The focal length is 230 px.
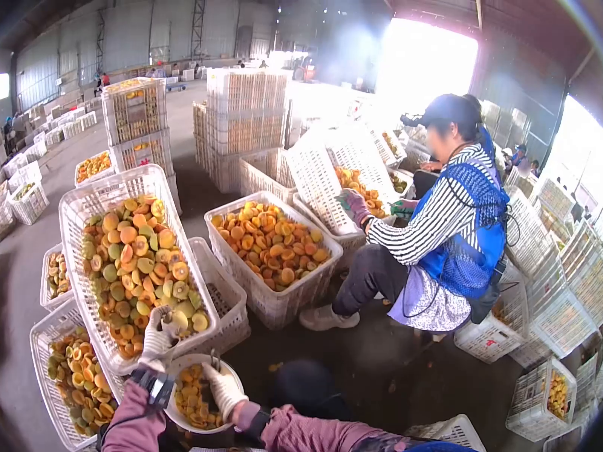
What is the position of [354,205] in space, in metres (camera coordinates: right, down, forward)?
(0.184, -0.071, 0.792)

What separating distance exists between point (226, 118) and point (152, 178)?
77.9 centimetres

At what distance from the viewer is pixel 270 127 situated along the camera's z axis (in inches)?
56.53

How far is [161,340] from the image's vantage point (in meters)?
0.343

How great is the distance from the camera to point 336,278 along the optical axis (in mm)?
1091

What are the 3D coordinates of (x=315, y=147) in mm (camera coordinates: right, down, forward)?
(60, -336, 953)

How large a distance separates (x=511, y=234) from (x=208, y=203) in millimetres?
1909

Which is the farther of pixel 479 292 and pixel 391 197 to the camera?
pixel 391 197

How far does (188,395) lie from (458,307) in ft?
2.859

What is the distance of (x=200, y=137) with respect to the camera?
1.637 m

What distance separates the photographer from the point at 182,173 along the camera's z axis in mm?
2055

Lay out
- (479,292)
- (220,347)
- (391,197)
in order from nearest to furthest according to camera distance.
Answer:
(479,292) → (220,347) → (391,197)

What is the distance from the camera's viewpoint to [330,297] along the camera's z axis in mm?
1064

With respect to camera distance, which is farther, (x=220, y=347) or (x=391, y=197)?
(x=391, y=197)

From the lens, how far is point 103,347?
358 millimetres

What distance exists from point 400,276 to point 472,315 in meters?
0.329

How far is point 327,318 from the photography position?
0.892 metres

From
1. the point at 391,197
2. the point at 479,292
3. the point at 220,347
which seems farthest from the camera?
the point at 391,197

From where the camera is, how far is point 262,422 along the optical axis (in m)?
0.285

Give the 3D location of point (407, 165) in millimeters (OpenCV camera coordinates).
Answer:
(1070, -616, 2112)

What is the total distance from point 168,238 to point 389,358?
955mm

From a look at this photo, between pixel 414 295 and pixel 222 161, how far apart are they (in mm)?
1348
